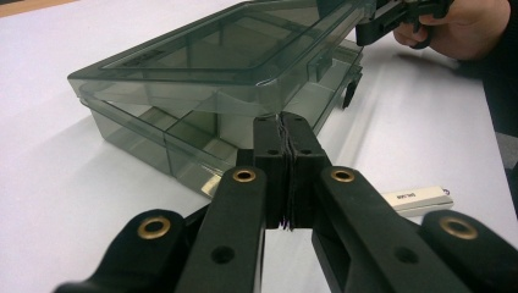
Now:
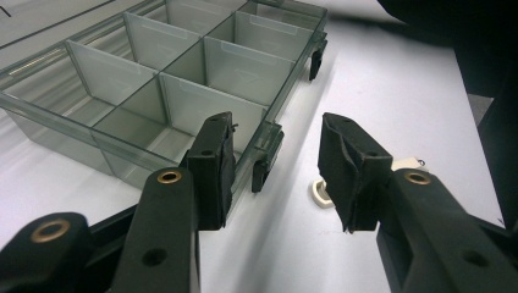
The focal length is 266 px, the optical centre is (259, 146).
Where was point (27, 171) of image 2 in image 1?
[98, 163]
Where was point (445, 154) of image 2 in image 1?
[470, 187]
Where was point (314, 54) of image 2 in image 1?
[350, 85]
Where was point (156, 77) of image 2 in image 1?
[215, 95]
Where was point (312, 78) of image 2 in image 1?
[345, 106]
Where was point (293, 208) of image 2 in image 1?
hidden
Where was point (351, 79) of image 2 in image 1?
[381, 110]
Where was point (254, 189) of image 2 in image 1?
hidden
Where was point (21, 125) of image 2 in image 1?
[99, 123]
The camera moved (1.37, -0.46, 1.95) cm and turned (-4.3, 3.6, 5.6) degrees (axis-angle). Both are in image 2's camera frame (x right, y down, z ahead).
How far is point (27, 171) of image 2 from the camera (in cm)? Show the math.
In image 1: (98, 163)
Lens distortion: small
Without the rotation = (98, 163) rotated by (4.3, -3.6, -5.6) degrees = (77, 160)
Parallax in x = 77 - 27 = 50 px
Pixels from centre = 77 - 259 = -182 px
Depth = (focal length * move right - pixels from centre * move ahead) / parallax = (266 * 1.37 - (-182) * 1.95) / 50 = (364.42 - (-354.9)) / 50 = 719.32 / 50 = 14.4 cm
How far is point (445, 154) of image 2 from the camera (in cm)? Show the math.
In image 1: (470, 187)
Lens distortion: small
Without the rotation = (470, 187) rotated by (4.3, -3.6, -5.6) degrees = (445, 147)
Parallax in y = 147 - 154 = -7 px, too small to triangulate
Estimated depth ~ 18.2 cm
